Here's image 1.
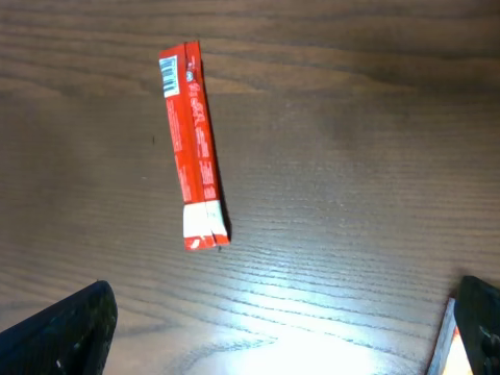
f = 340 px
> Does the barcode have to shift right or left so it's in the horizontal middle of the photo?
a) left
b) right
b
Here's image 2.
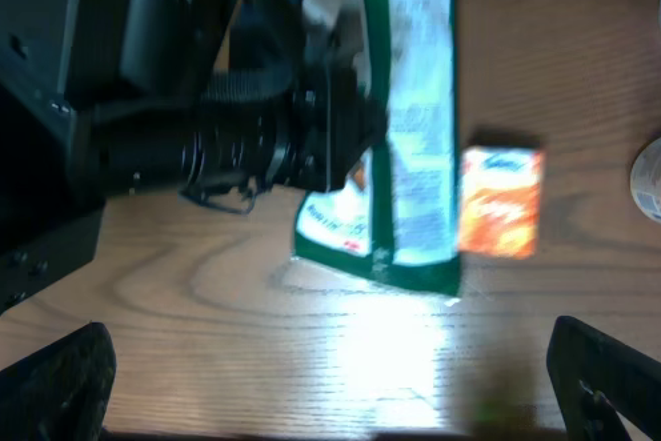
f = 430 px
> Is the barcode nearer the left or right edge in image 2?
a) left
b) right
b
